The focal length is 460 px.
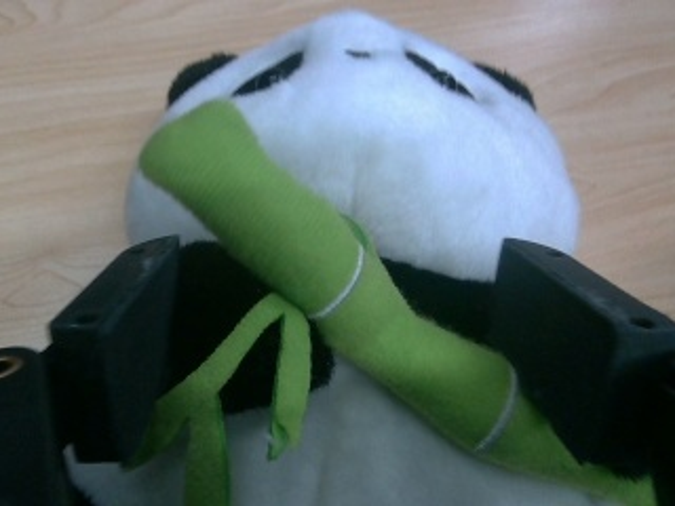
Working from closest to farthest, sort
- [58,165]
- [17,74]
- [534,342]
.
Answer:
[534,342]
[58,165]
[17,74]

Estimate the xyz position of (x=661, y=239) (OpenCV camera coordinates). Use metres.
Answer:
(0.160, -0.007, 0.243)

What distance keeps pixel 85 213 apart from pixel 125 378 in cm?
16.1

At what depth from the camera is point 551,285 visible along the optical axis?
0.283 ft

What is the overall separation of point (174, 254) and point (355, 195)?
6.4 centimetres

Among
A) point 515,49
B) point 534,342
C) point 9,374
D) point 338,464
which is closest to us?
point 9,374

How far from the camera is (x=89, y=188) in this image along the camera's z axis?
20.8 cm

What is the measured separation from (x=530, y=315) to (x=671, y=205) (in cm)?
21.5

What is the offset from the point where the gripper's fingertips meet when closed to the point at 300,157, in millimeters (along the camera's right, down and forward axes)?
(-10, -37, 26)

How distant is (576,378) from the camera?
0.259 feet

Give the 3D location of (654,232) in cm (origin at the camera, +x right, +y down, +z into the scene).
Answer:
(15.8, -1.0, 24.4)

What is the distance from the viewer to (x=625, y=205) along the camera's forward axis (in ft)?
0.818

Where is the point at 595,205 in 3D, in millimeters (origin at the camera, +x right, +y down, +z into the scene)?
(131, -24, 246)

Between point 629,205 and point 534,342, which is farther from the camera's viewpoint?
point 629,205

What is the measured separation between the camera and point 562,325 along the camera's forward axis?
3.26 inches

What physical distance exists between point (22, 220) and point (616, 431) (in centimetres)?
22.7

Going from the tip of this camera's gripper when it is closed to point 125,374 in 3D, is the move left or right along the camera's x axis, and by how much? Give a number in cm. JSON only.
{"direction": "left", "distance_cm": 3.2}

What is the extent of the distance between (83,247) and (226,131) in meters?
0.138

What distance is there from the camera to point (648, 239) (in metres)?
0.241

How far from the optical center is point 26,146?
21.3 centimetres

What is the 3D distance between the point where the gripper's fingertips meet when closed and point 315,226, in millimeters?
24

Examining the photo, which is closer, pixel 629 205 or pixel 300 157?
pixel 300 157

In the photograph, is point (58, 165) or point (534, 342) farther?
point (58, 165)

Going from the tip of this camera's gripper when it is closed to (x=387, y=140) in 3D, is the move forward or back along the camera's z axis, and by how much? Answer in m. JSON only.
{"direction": "forward", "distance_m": 0.025}

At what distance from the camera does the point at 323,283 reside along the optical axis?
9.6cm

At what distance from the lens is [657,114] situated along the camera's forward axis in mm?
284

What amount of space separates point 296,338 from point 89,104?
203mm
